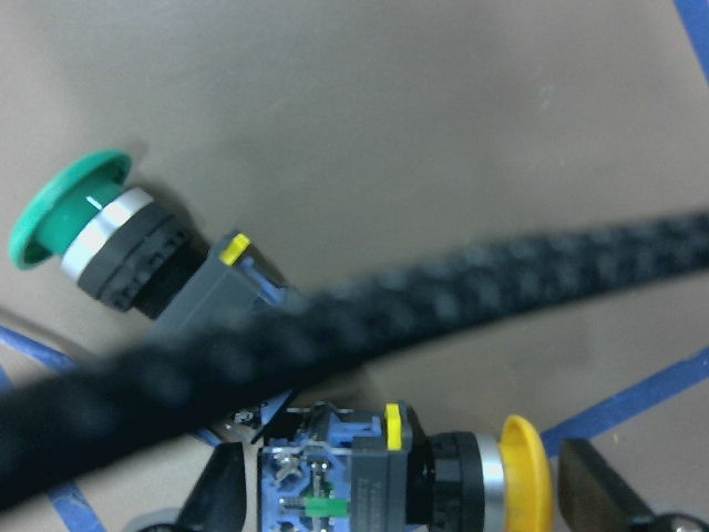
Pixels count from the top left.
**Question:** Okay, and how long is the green-capped push-button, in centimeters?
**Answer:** 3.7 cm.

